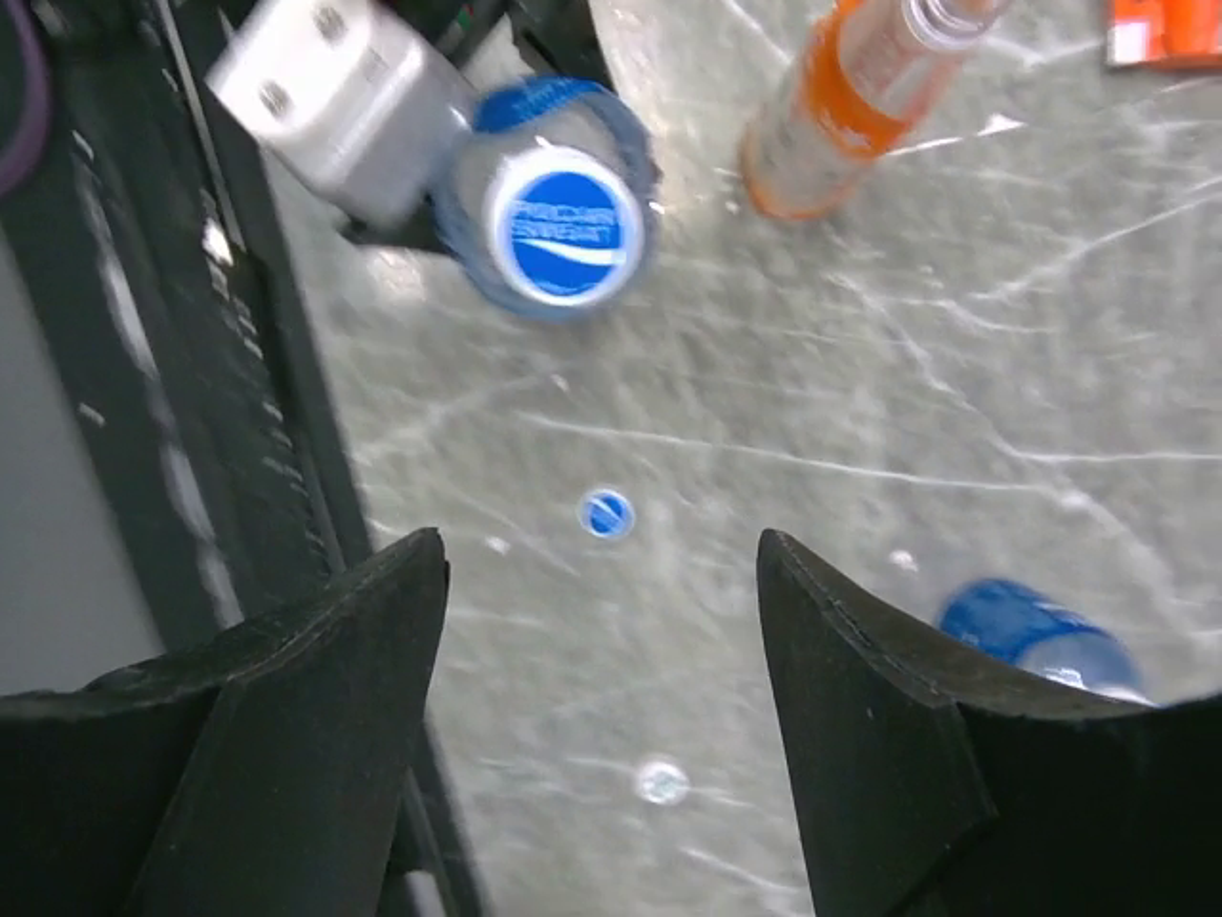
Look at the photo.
To slide the blue-and-white cap near (x=562, y=218) until it touches the orange bottle near (x=875, y=65), which way, left or right, must the blue-and-white cap near (x=562, y=218) be pushed as seen in the image? Answer: Right.
If a pan meant to centre the orange bottle near (x=875, y=65) went the wrong way, which edge of the view would the orange bottle near (x=875, y=65) drift toward, left or right? Answer: Right.
Does nudging the blue-and-white cap near (x=562, y=218) toward the right edge of the picture mean closing in on the blue-labelled bottle near (x=1003, y=619) sideways? Answer: Yes.
Considering only the blue-and-white cap near (x=562, y=218) and the orange bottle near (x=875, y=65), is the blue-and-white cap near (x=562, y=218) in the foreground or the background? Answer: The foreground.
